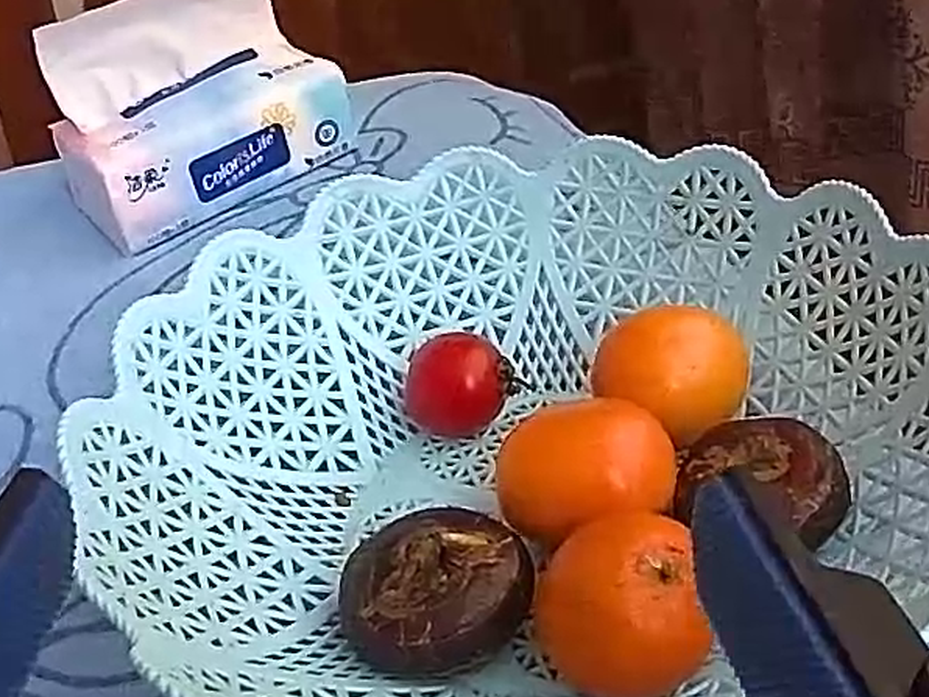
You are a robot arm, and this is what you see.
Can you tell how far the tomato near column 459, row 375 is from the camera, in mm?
approximately 255 millimeters

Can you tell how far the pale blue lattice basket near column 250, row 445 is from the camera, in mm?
approximately 249 millimeters

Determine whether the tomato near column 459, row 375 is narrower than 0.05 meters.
yes

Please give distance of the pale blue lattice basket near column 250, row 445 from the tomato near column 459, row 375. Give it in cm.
approximately 5.9 centimeters

